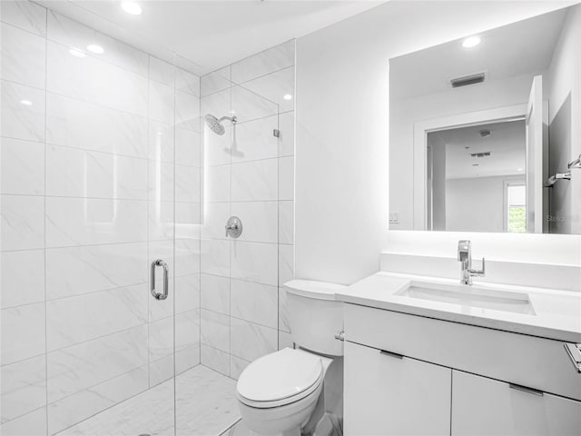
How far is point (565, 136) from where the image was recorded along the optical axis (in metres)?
1.26

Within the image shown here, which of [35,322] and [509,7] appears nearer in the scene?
[509,7]

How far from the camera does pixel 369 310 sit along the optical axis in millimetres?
1199

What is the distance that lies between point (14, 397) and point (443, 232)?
2.33 metres

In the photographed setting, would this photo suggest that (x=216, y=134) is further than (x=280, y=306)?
No

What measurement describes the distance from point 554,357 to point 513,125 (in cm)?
100

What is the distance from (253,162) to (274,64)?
781 mm

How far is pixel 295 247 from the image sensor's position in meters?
2.01

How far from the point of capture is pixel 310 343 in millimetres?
1647

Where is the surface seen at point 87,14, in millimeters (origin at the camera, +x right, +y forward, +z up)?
(-1140, 1722, 1145)

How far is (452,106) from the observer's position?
156 cm

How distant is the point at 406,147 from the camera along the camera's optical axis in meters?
1.67

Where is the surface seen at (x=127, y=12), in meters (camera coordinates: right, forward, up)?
(-0.92, 1.74, 1.16)

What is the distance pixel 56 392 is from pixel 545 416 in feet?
7.21

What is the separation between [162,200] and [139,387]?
3.96 feet

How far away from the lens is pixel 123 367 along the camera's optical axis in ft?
6.28

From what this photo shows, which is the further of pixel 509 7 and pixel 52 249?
pixel 52 249

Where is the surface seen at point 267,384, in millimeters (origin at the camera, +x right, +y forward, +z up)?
(-99, 1315, -715)

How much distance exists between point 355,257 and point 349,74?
1069mm

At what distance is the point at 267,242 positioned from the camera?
6.55 feet

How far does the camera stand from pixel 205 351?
74.5 inches
